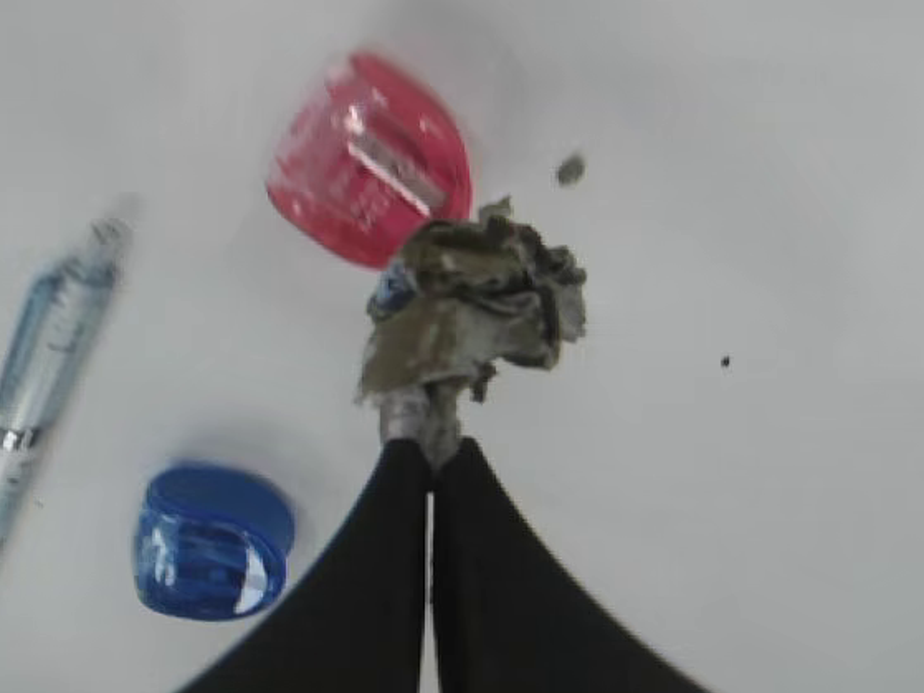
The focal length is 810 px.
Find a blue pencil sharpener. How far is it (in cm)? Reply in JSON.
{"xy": [215, 531], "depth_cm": 20.4}
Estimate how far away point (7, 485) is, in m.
0.207
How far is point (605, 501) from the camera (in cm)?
22.2
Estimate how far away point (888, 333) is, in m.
0.200
